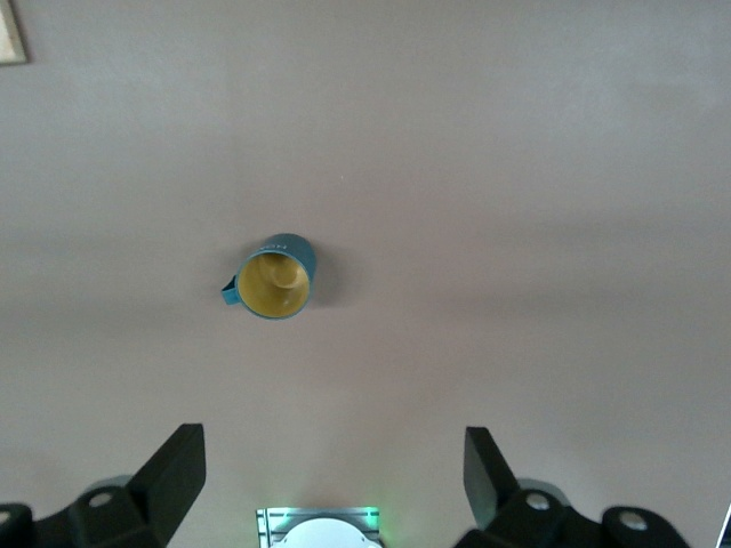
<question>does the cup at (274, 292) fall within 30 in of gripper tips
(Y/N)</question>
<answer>Y.</answer>
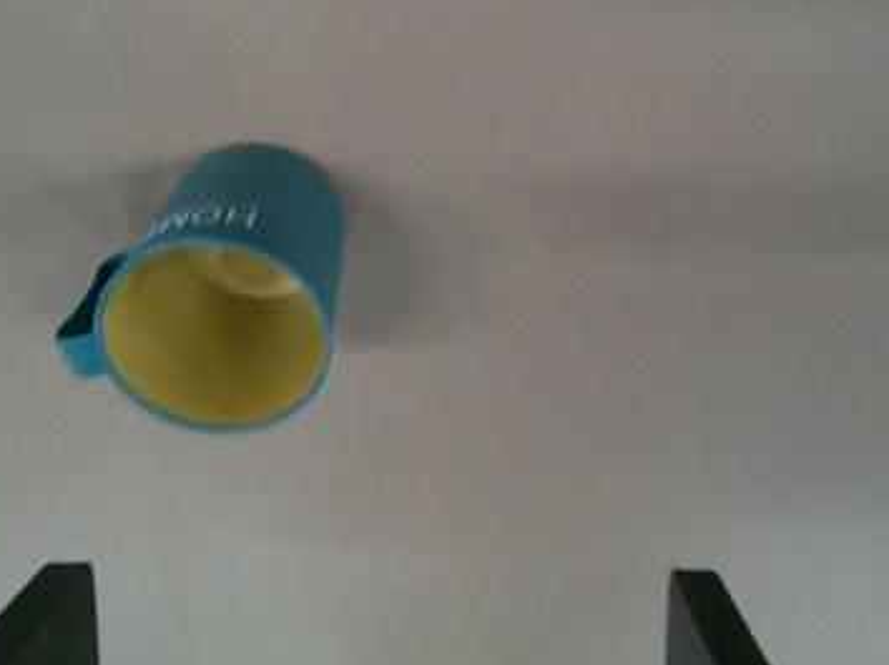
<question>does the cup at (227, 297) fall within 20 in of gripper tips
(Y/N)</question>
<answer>Y.</answer>
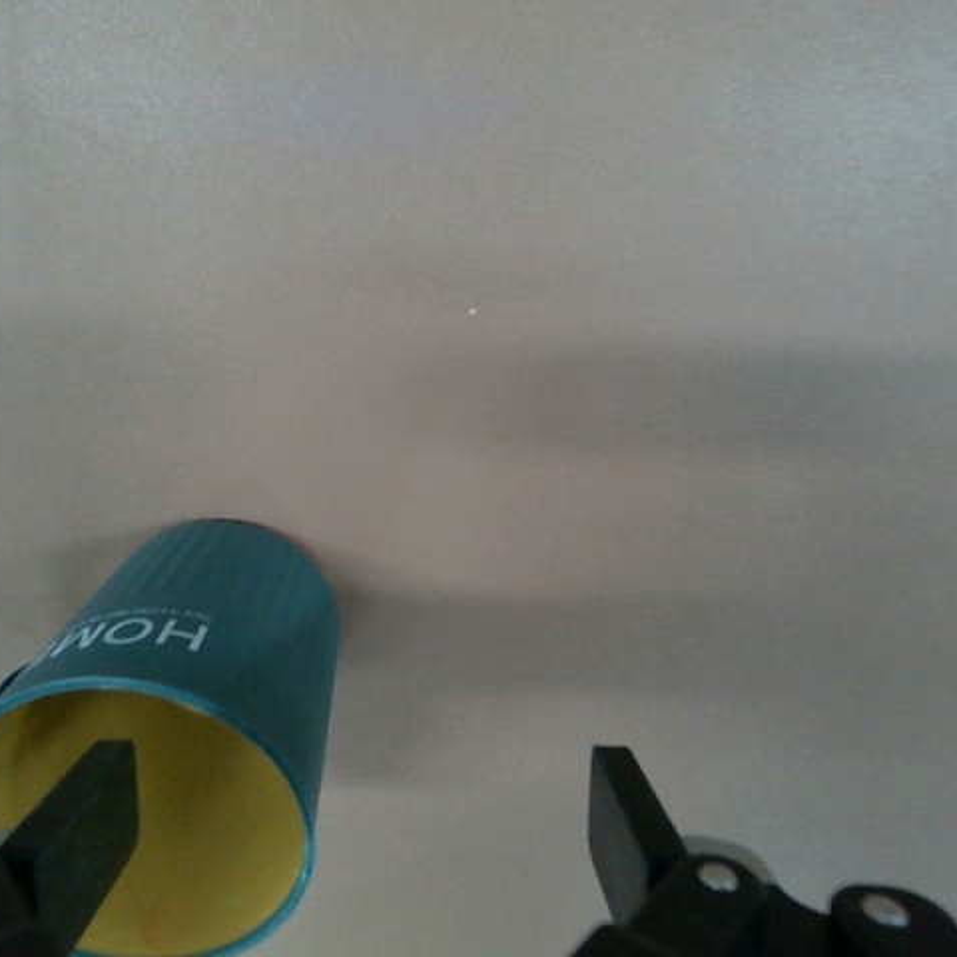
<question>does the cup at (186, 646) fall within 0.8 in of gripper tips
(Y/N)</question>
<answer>N.</answer>
